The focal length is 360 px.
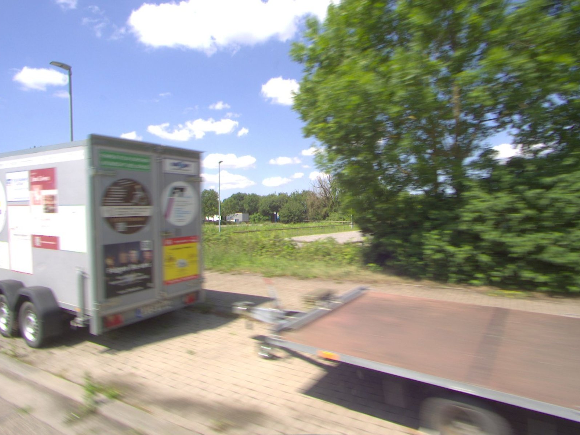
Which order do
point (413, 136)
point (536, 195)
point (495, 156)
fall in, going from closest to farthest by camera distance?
1. point (536, 195)
2. point (413, 136)
3. point (495, 156)

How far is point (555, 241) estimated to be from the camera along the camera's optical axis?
5.62 metres

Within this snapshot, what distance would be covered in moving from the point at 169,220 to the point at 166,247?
36 centimetres

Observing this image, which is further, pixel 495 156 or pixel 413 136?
pixel 495 156

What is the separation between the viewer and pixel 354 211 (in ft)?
32.1

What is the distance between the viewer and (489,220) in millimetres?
6312

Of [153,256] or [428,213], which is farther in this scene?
[428,213]

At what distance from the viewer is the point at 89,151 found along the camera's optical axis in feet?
12.9

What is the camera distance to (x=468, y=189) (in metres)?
7.51

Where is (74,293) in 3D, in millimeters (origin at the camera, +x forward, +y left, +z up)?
(4231, 2475, -846)

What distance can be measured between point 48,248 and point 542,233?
7361 millimetres

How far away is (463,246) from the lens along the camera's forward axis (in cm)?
662

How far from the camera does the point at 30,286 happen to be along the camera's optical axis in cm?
456

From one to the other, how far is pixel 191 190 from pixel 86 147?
4.75 feet

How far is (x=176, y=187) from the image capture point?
4929 millimetres

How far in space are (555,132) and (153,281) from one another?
32.8ft

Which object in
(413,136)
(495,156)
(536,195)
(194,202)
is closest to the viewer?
(194,202)

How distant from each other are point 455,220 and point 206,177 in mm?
4977

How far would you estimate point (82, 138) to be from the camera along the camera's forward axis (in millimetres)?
3905

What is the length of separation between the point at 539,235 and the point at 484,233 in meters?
0.85

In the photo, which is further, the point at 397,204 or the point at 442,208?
the point at 397,204

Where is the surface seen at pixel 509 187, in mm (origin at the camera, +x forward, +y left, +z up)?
(6140, -3906, 518)

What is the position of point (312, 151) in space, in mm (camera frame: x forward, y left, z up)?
(10913, -696, 1937)
